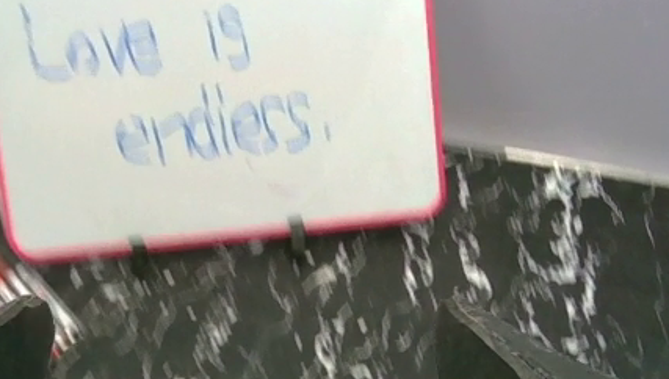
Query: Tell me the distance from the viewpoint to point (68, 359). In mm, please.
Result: Somewhere near 570mm.
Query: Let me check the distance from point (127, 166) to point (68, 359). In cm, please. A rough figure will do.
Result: Best guess: 18cm.
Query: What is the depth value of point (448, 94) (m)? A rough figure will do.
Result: About 0.76m from the camera.
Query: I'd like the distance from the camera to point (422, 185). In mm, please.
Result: It's about 658mm away.
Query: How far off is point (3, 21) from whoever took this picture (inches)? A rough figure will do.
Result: 24in, roughly.
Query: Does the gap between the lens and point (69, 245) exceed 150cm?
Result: No
